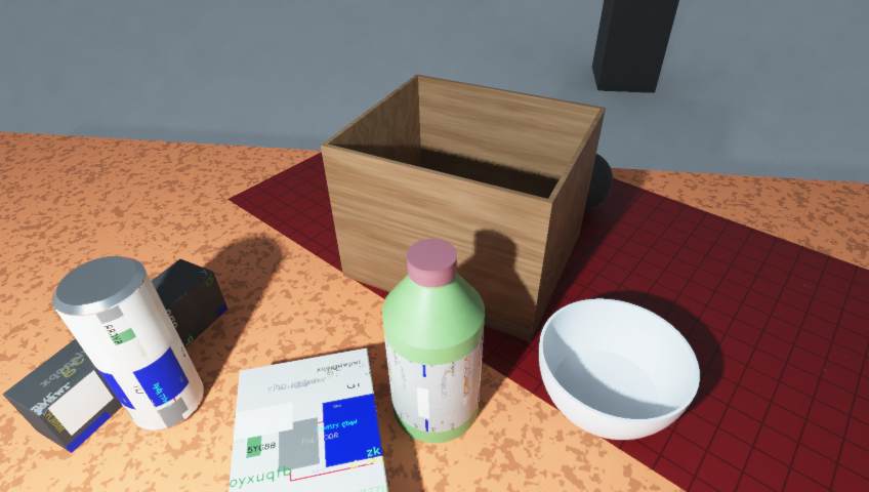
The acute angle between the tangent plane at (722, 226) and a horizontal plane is 0°.
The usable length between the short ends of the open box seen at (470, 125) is 0.188m.
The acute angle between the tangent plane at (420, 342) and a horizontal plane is 58°.
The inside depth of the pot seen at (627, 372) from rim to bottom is 0.045m.
